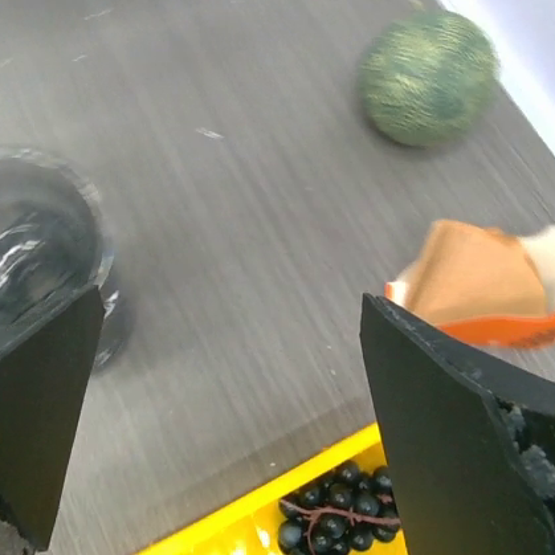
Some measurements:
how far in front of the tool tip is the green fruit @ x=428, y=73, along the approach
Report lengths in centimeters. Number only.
30.7

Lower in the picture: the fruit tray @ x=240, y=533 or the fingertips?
the fruit tray @ x=240, y=533

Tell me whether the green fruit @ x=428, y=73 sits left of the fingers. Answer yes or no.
no

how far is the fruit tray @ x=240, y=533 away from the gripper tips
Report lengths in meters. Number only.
0.311

